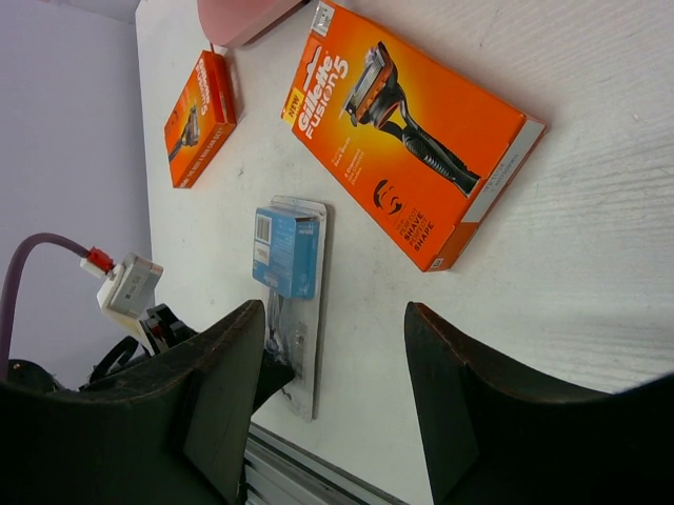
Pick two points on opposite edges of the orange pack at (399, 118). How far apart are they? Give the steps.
Actual size ≈ 9.7 cm
Endpoints: (353, 196), (434, 61)
Apparent size = √((434 - 353)² + (196 - 61)²) = 157 px
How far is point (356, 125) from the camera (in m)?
0.280
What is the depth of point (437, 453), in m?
0.098
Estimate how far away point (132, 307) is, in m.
0.307
